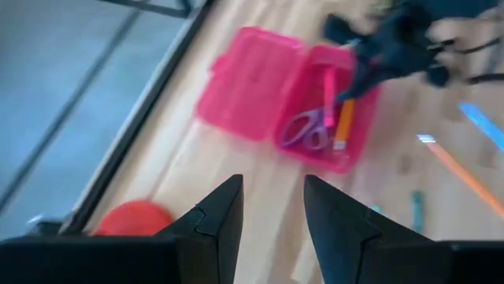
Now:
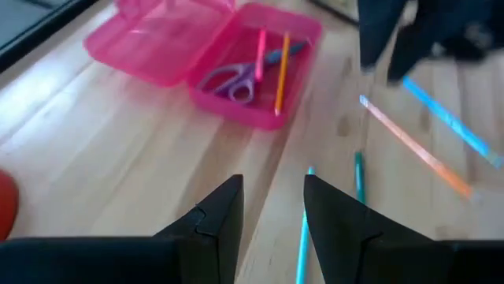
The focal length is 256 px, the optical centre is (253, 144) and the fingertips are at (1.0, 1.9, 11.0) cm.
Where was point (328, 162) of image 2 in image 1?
[390, 199]
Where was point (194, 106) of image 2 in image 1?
[279, 154]
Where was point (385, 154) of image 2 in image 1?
[443, 192]
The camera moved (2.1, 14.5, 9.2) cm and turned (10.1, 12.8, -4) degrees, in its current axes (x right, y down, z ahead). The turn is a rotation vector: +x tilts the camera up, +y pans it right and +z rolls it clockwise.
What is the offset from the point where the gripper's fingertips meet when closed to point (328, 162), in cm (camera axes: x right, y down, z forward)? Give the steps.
Same point in image 1: (390, 199)
Lens distortion: small
With the camera's turn undone = (390, 199) rotated by (-10.1, -12.8, 4) degrees = (323, 249)
Shift in y = 249 − 162 = 87 px
Pixels from centre = 249 − 144 = 105 px
Depth = (focal length × move down − pixels from centre × move ahead) ÷ shift = (256 × 14.5 − 105 × 9.2) ÷ 87 = (3712 − 966) ÷ 87 = 2746 ÷ 87 = 31.6 cm
Right of the camera = (x − centre x) × depth ÷ focal length = (328 − 253) × 31.6 ÷ 256 = 9.3 cm
Down from the camera = (y − centre y) × depth ÷ focal length = (162 − 144) × 31.6 ÷ 256 = 2.2 cm
From the fingertips = (right, down, depth) − fingertips = (9.3, 2.2, 31.6) − (1.0, 1.9, 11.0) = (8.3, 0.3, 20.6) cm
If I closed now, would that point be between the fingertips? no
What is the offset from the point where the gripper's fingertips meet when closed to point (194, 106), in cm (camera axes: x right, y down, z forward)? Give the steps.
Same point in image 1: (279, 154)
Lens distortion: small
With the camera's turn undone = (279, 154) rotated by (-10.1, -12.8, 4) degrees = (219, 200)
Shift in y = 200 − 106 = 94 px
Pixels from centre = 200 − 144 = 56 px
Depth = (focal length × move down − pixels from centre × move ahead) ÷ shift = (256 × 14.5 − 56 × 9.2) ÷ 94 = (3712 − 515.2) ÷ 94 = 3196.8 ÷ 94 = 34.0 cm
Right of the camera = (x − centre x) × depth ÷ focal length = (194 − 253) × 34.0 ÷ 256 = -7.8 cm
Down from the camera = (y − centre y) × depth ÷ focal length = (106 − 144) × 34.0 ÷ 256 = -5.0 cm
From the fingertips = (right, down, depth) − fingertips = (-7.8, -5.0, 34.0) − (1.0, 1.9, 11.0) = (-8.8, -6.9, 23.0) cm
If I closed now, would that point be between the fingertips? no
